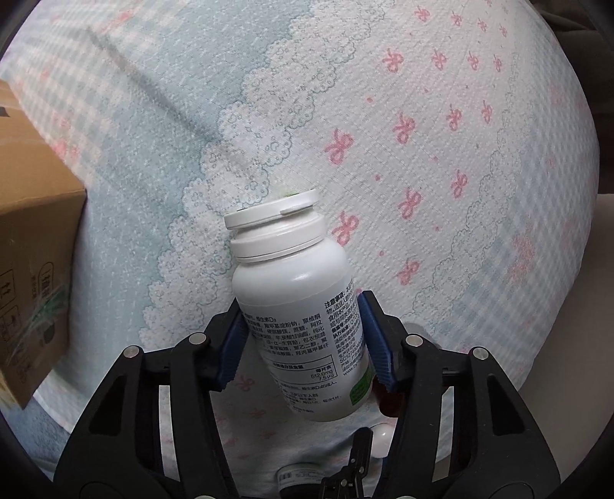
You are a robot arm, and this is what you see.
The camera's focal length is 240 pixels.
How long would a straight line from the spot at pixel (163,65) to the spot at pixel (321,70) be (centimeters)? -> 7.5
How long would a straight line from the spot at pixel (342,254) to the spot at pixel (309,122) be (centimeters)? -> 5.8
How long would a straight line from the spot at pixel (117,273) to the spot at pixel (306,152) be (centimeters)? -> 11.3
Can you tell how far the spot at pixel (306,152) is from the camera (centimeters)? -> 9.7
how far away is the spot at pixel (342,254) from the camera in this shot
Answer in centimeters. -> 9.1
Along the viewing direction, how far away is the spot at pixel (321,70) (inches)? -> 3.5
